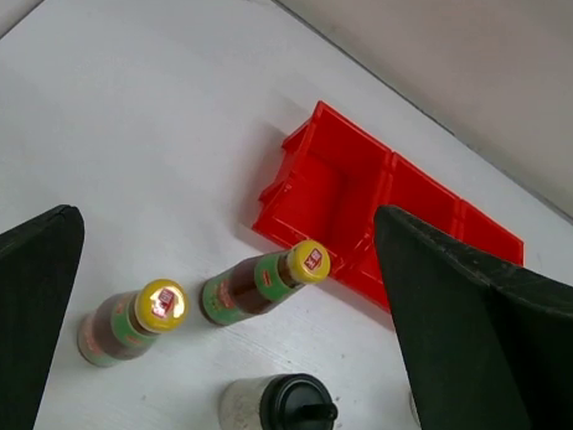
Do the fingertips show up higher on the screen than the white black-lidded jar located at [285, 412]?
yes
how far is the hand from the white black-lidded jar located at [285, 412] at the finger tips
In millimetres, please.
309
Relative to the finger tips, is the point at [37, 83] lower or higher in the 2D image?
higher
